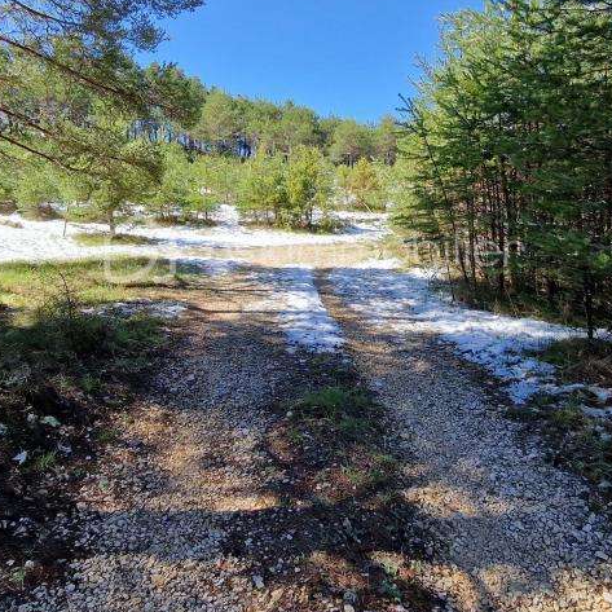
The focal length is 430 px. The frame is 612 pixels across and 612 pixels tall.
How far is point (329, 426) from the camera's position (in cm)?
541

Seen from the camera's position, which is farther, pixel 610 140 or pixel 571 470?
pixel 610 140

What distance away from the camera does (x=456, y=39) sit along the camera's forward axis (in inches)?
498

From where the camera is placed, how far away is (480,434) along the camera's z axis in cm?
536

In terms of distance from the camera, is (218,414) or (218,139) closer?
(218,414)

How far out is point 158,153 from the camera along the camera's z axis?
9.94 m

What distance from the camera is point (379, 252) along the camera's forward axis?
23022mm

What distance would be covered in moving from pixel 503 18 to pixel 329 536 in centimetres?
1267

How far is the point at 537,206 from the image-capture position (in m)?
6.94

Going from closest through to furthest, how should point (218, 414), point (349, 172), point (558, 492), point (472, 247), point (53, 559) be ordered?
point (53, 559), point (558, 492), point (218, 414), point (472, 247), point (349, 172)

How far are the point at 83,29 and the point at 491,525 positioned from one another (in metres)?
9.37

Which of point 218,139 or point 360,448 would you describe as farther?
point 218,139

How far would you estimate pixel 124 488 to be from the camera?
4.35 m

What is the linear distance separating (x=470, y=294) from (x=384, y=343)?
4.80 meters

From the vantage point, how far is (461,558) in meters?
3.66

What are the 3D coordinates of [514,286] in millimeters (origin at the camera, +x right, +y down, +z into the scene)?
(5522, -649, 11334)

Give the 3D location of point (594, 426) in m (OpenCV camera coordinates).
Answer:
(3.34, 1.31, 5.16)

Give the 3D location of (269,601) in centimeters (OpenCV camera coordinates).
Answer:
(-24, 195, 327)

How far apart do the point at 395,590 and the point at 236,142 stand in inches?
2722

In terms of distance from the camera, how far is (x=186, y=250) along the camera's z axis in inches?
884

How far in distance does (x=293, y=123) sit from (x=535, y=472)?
66.6 meters

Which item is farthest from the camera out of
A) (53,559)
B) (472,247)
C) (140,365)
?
(472,247)

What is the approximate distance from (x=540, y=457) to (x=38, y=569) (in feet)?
15.2
